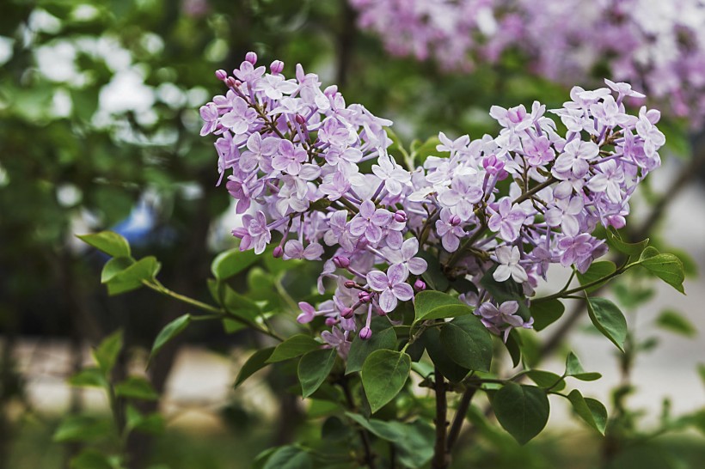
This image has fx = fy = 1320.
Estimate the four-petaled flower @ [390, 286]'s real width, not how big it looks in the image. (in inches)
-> 0.6 in.
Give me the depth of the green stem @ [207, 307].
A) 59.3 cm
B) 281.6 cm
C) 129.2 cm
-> A)
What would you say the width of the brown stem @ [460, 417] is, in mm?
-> 4 mm.
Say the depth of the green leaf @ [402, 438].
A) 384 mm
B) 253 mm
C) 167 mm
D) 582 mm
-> D)
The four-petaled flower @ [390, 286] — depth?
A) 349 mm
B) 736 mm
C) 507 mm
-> C)
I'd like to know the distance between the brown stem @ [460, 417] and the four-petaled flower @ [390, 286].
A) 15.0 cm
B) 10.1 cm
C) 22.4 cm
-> B)
